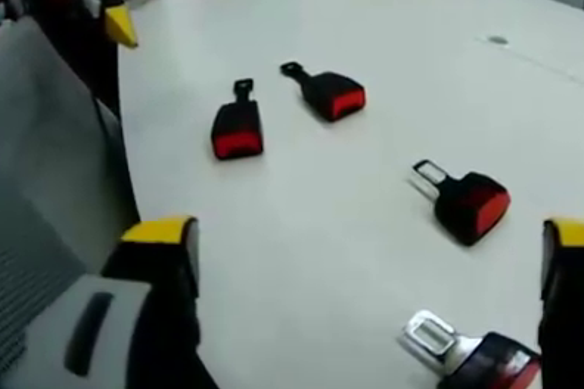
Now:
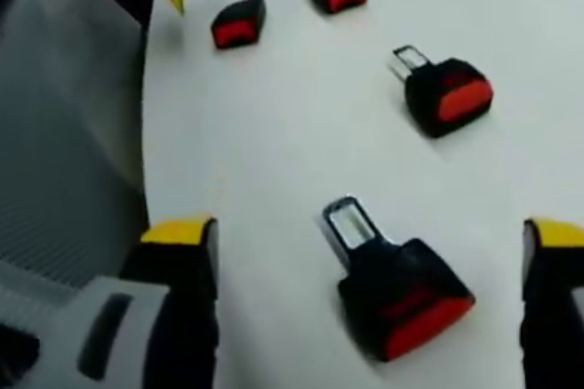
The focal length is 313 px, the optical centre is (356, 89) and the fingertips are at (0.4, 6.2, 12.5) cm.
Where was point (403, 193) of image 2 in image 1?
[457, 297]
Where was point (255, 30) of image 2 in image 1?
[260, 140]
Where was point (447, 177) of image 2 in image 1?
[488, 278]
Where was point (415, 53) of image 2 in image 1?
[433, 168]
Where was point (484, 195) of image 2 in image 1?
[519, 284]
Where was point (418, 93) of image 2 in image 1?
[448, 208]
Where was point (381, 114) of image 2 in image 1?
[414, 228]
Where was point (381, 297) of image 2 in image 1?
[481, 380]
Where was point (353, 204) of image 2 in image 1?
[427, 318]
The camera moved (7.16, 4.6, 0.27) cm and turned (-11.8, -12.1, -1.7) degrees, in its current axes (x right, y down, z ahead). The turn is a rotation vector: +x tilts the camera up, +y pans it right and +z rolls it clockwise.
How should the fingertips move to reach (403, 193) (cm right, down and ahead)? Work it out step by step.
In image 1: (457, 297)
Lens distortion: too large to triangulate
Depth ≈ 17.1 cm
Right of the camera ≈ 2.7 cm
Down from the camera ≈ 6.0 cm
From the fingertips = (right, down, depth) − fingertips = (2.7, 6.0, 17.1) − (0.4, 6.2, 12.5) = (2.3, -0.2, 4.6) cm
Between the fingers? no
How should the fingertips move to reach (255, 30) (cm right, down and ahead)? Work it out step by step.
In image 1: (260, 140)
Lens distortion: small
Corrected for the turn = (260, 140) rotated by (11.8, 12.1, 1.7) degrees = (329, 72)
Shift in x = 329 − 255 = 74 px
Pixels from centre = 329 − 356 = -27 px
Depth = (focal length × move right − pixels from centre × move ahead) ÷ shift = (313 × 7.16 − (-27) × 0.27) ÷ 74 = (2241.08 − (-7.29)) ÷ 74 = 2248.37 ÷ 74 = 30.4 cm
Right of the camera ≈ -10.2 cm
Down from the camera ≈ -6.1 cm
From the fingertips = (right, down, depth) − fingertips = (-10.2, -6.1, 30.4) − (0.4, 6.2, 12.5) = (-10.6, -12.3, 17.9) cm
Between the fingers? no
